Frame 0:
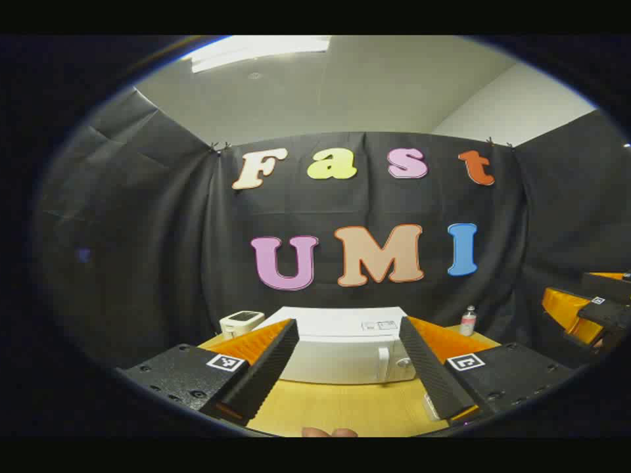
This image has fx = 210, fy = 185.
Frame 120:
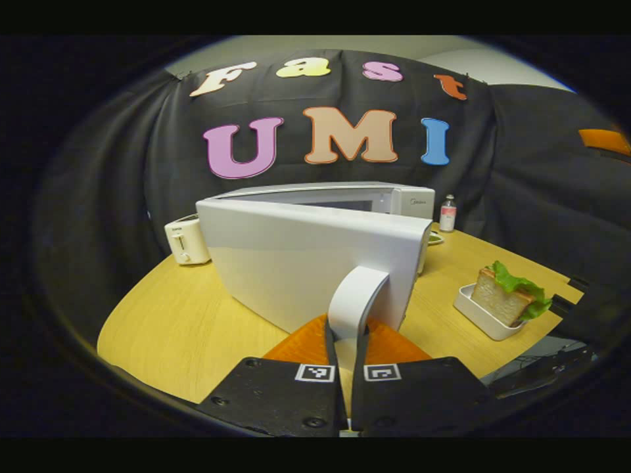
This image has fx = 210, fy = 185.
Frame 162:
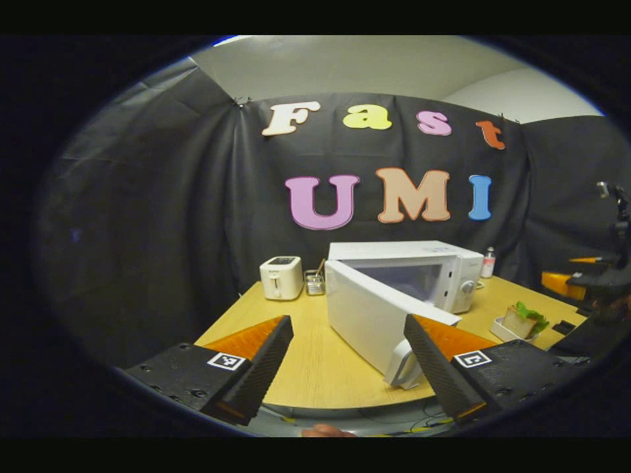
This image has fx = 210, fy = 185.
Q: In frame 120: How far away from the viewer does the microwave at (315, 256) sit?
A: Measured from the camera, the microwave at (315, 256) is 15.6cm away.
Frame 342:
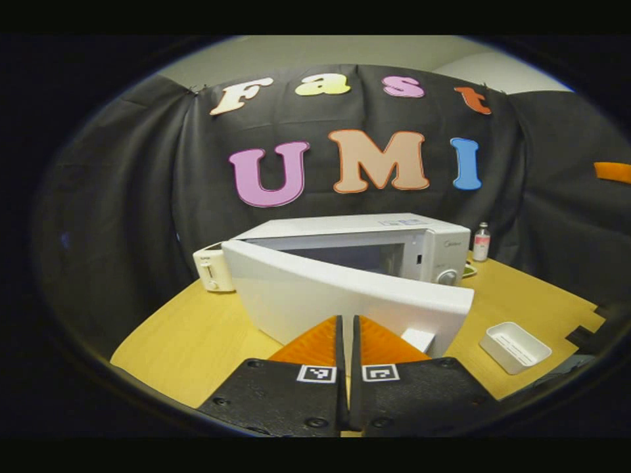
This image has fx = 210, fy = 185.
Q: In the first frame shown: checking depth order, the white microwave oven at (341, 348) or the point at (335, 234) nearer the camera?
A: Between the white microwave oven at (341, 348) and the point at (335, 234), the lens is nearest to the white microwave oven at (341, 348).
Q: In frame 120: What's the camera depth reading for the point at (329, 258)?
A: The point at (329, 258) has a depth from the camera of 14.6cm.
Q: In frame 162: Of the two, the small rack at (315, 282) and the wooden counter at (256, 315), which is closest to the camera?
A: Weighing the small rack at (315, 282) against the wooden counter at (256, 315) for camera distance, the nearer is the wooden counter.
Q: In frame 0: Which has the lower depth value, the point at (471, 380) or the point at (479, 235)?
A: From the camera's viewpoint, the closer of the point at (471, 380) and the point at (479, 235) is the point at (471, 380).
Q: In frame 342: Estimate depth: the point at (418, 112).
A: The camera is separated from the point at (418, 112) by 60.3cm.
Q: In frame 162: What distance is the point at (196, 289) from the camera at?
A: By my estimate, the point at (196, 289) is 73.0cm from the camera.
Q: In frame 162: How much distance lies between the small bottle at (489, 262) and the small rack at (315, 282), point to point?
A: distance from the small bottle at (489, 262) to the small rack at (315, 282) is roughly 78.1cm
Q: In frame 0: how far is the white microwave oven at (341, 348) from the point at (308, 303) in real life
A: From the point at (308, 303) to the white microwave oven at (341, 348) it is 46.4cm.
